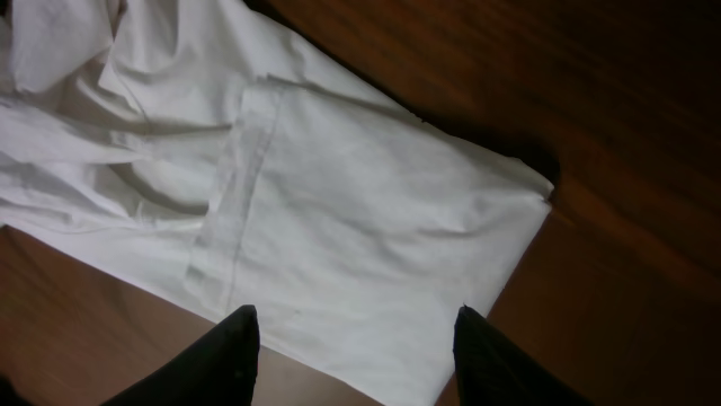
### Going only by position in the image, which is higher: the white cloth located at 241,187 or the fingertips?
the white cloth located at 241,187

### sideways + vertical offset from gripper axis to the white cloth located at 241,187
left 0.081 metres, down 0.025 metres

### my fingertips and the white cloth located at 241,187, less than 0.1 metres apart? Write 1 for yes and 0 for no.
0

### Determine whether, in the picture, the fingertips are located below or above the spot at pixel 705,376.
above

